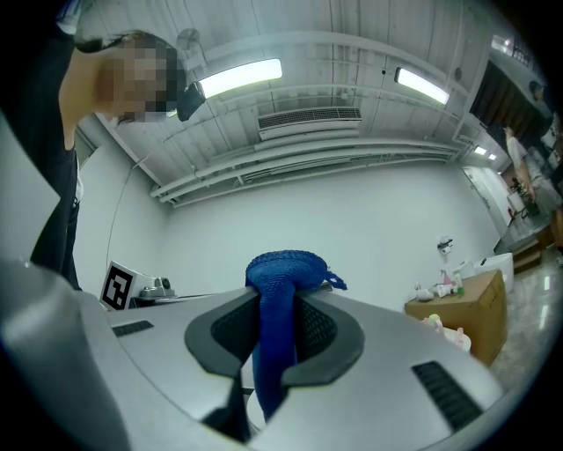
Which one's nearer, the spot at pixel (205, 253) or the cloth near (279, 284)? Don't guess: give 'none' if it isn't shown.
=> the cloth near (279, 284)
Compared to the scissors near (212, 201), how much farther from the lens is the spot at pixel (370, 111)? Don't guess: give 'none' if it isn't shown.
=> none
